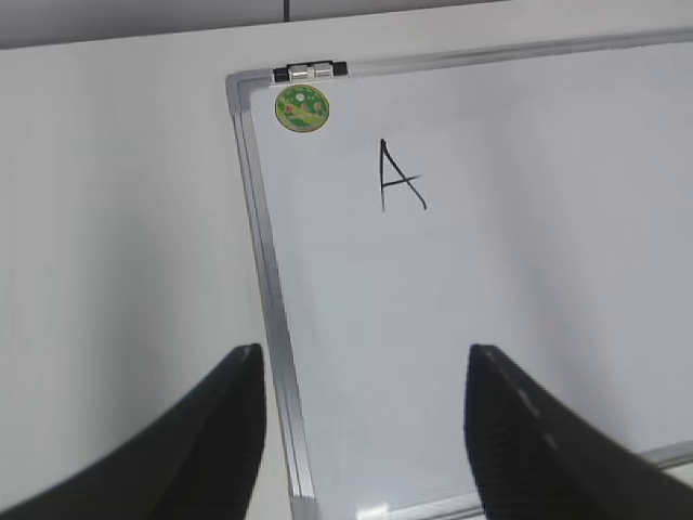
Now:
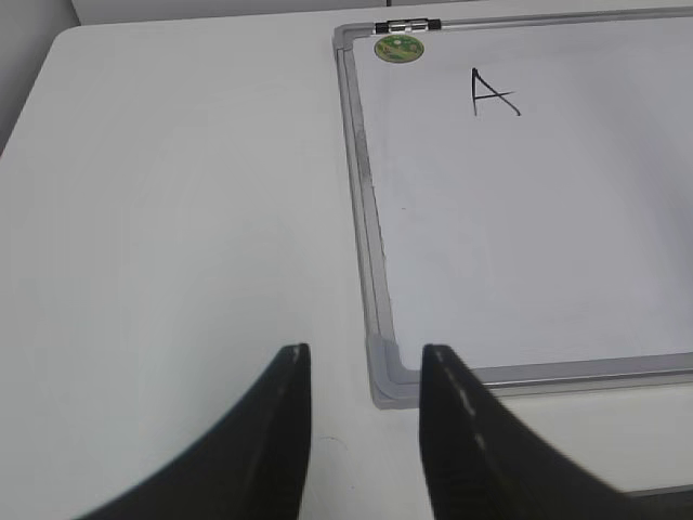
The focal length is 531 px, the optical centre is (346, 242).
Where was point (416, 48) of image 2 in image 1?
[320, 107]
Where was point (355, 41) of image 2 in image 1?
[253, 96]
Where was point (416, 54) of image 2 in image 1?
[321, 118]
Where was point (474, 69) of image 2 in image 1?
[383, 141]
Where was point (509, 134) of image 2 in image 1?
[415, 236]
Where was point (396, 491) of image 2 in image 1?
out of view
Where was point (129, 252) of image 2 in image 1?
[47, 428]
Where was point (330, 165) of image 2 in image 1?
[241, 287]
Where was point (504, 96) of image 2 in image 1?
[411, 182]
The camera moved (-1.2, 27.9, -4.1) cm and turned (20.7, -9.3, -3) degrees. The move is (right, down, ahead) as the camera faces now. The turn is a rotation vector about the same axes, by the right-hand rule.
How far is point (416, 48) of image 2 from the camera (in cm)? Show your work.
Match in image 1: (320, 107)
Lens distortion: small
Corrected for the turn = (320, 107) rotated by (-20.7, 9.3, 3) degrees = (409, 303)
Disparity in y = 303 - 48 = 255 px
Pixels from centre = 303 - 242 = 61 px
Depth = (focal length * move down - pixels from centre * move ahead) / disparity = (531 * 27.9 - 61 * (-4.1)) / 255 = (14814.9 - (-250.1)) / 255 = 15065 / 255 = 59.1 cm
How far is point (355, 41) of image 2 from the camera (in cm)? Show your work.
Match in image 1: (253, 96)
Lens distortion: small
Corrected for the turn = (253, 96) rotated by (-20.7, 9.3, 3) degrees = (345, 290)
Disparity in y = 290 - 41 = 249 px
Pixels from centre = 290 - 242 = 48 px
Depth = (focal length * move down - pixels from centre * move ahead) / disparity = (531 * 27.9 - 48 * (-4.1)) / 249 = (14814.9 - (-196.8)) / 249 = 15011.7 / 249 = 60.3 cm
